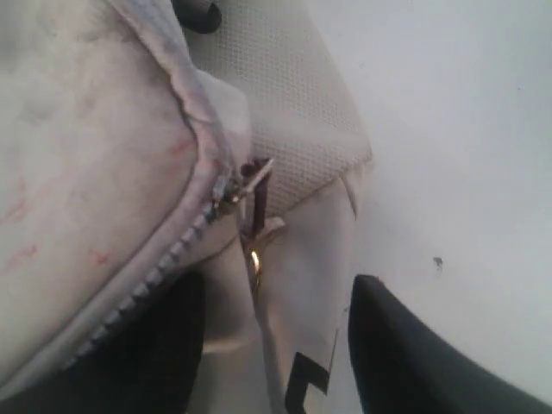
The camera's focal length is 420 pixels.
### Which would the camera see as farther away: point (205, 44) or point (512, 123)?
Point (512, 123).

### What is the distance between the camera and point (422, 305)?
17.4 cm.

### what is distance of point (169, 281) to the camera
9.8 cm.

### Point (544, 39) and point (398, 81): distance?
10.3 cm.

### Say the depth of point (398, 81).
21.4 cm.

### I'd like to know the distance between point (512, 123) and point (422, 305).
11.0 cm.

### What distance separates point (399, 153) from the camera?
19.9 cm.

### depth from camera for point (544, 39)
24.5 cm.

